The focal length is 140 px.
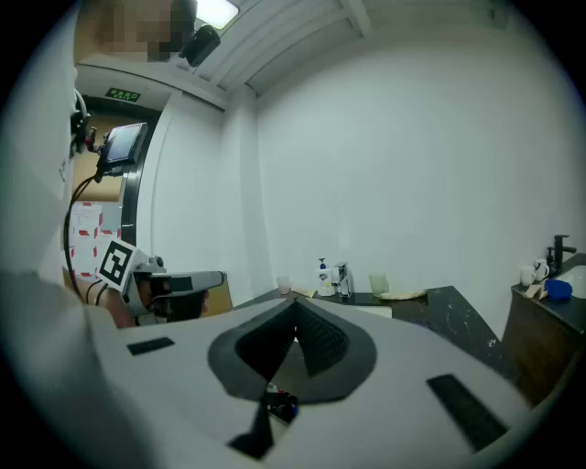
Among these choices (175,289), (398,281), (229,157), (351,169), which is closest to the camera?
(175,289)

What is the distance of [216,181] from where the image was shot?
108.6cm

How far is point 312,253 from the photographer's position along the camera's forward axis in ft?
2.70

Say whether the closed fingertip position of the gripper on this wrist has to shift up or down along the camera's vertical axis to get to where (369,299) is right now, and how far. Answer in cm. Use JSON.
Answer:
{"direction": "down", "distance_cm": 25.9}

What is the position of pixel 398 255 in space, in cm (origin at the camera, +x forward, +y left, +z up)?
(55.7, -49.3, -11.2)

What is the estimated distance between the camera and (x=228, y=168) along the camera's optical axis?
1013 millimetres

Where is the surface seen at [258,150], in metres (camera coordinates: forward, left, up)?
(1.112, 0.319, 0.722)

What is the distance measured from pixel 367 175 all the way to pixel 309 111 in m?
0.67

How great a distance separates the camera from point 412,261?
20.37 inches

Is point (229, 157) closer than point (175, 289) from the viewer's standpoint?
No

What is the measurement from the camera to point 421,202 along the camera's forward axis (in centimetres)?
49.1

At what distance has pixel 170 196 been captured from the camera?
0.78 m

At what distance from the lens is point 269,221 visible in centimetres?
102.4

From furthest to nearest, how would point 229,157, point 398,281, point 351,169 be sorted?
point 229,157 > point 351,169 > point 398,281

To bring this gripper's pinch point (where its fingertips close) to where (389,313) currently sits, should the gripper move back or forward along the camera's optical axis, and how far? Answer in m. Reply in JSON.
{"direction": "forward", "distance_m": 0.296}

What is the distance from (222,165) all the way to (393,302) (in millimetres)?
1486

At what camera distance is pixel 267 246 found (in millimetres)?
1018

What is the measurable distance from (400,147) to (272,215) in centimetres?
89.5

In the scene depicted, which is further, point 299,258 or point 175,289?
point 299,258

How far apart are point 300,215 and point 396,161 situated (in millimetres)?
616

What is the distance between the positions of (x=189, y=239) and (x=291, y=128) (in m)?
1.12

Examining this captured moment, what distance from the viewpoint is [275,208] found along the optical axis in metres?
0.99

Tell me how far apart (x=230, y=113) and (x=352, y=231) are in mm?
1626

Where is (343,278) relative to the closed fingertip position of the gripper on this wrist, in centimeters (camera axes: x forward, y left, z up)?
(52.3, -24.7, -17.3)

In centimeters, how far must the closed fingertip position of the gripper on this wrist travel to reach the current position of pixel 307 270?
76.6

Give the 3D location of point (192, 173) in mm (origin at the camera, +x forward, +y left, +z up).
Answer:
(925, 825, 470)
